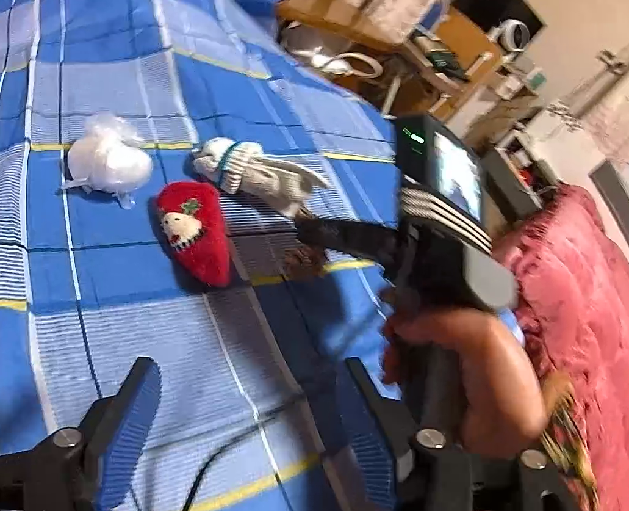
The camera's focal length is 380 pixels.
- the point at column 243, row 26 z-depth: 24.3 in
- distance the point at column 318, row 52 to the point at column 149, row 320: 37.6 in
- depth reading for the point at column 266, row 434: 9.4 in
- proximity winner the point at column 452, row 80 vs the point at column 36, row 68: The point at column 36, row 68
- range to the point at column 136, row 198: 11.3 in
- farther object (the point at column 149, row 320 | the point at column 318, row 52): The point at column 318, row 52
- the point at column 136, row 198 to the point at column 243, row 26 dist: 20.2 in
